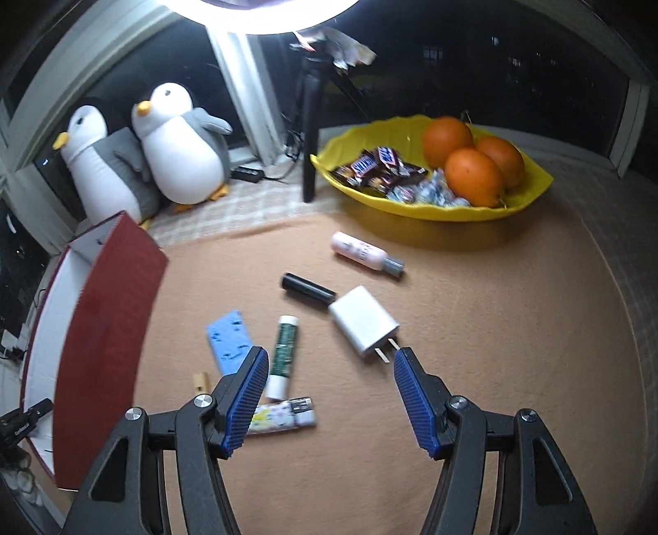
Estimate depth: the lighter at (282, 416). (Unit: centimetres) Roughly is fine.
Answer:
17
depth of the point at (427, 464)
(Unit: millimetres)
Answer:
144
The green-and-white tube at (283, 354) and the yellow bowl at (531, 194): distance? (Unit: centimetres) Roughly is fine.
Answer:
33
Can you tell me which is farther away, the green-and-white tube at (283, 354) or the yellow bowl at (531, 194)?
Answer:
yellow bowl
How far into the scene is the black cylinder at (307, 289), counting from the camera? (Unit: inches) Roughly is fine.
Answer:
9
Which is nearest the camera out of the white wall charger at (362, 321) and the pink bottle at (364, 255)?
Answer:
white wall charger
